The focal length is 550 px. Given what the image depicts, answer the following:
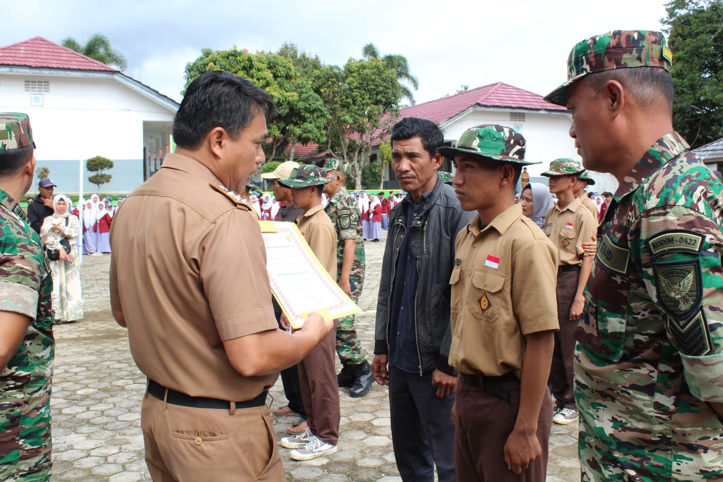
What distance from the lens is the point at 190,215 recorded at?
1735 millimetres

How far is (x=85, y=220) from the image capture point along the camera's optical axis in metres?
18.0

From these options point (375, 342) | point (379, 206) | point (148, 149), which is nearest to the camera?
point (375, 342)

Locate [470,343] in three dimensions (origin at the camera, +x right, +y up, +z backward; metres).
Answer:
(0.48, -0.46, -2.43)

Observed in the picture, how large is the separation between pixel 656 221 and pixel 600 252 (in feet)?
0.83

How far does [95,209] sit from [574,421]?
57.0ft

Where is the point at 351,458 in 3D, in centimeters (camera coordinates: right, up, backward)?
(-8, -165, -416)

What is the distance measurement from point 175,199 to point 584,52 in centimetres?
138

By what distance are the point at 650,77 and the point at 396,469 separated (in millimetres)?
3242

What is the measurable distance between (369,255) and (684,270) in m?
15.8

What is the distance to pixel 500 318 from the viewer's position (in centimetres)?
236

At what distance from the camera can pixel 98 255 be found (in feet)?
60.9

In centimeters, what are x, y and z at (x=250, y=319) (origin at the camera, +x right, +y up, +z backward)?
(-34, -24, -169)

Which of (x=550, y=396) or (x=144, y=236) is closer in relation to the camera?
(x=144, y=236)

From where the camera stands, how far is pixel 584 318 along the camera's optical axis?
5.83ft

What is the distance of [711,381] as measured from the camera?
1.38m

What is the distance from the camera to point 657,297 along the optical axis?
1435 millimetres

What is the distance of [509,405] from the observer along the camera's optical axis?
237 cm

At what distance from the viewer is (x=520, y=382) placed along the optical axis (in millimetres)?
2365

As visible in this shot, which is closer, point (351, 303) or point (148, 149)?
point (351, 303)

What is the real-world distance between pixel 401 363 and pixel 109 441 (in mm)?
2885

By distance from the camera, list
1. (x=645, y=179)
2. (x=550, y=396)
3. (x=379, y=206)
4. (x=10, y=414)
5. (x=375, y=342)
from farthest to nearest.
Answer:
(x=379, y=206) → (x=375, y=342) → (x=550, y=396) → (x=10, y=414) → (x=645, y=179)
